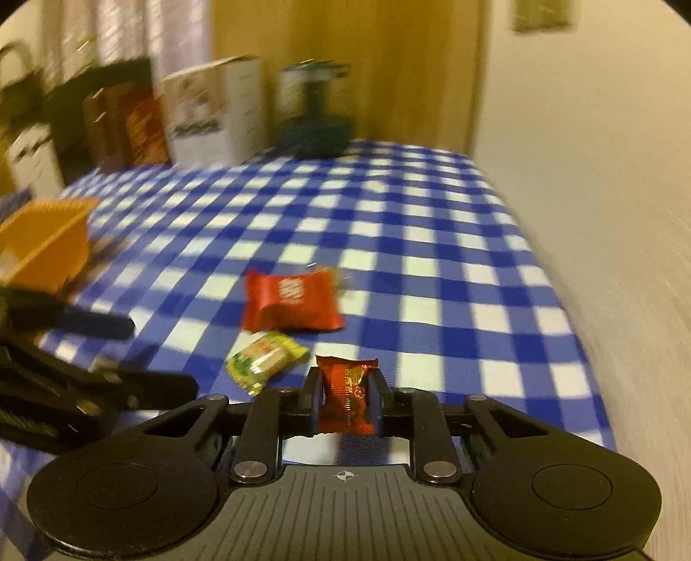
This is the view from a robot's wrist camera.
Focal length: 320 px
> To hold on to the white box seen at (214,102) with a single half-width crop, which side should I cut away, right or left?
right
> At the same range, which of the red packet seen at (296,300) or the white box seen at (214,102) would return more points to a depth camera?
the white box
